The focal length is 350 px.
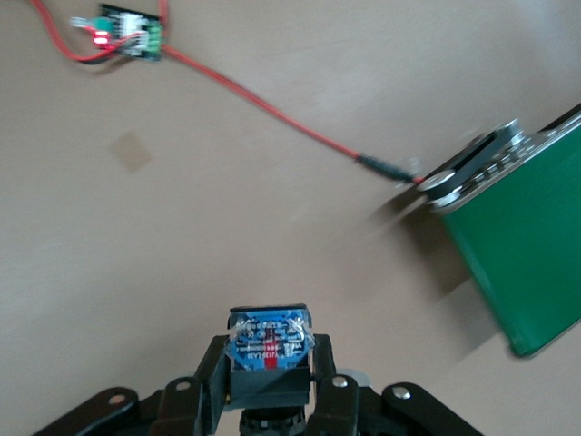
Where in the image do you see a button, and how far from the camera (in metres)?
(268, 335), 0.142 metres

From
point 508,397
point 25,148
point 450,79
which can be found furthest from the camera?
point 508,397

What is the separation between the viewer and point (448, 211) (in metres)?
0.281

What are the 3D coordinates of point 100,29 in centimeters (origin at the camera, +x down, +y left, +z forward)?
(-15.3, 15.3, 27.7)

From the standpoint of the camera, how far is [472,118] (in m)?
0.352

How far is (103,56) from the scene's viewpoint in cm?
28.3

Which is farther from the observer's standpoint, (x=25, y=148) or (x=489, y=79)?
(x=489, y=79)

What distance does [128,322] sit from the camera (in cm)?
30.6

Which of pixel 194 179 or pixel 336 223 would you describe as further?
pixel 336 223

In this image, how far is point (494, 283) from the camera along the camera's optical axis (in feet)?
0.960

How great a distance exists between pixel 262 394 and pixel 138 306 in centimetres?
21.1

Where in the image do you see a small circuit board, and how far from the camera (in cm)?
[127,31], 27.7 cm

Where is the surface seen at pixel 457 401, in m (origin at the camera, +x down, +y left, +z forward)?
(0.193, -0.176, 0.374)

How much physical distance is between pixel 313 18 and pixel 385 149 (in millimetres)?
135

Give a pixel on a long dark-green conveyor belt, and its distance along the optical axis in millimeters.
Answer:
(532, 255), 296 millimeters

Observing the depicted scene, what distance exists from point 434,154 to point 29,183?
0.361m

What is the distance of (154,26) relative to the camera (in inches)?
11.07

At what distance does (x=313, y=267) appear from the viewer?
0.333 m

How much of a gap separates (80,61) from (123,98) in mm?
42

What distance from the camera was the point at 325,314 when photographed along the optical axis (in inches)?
13.35
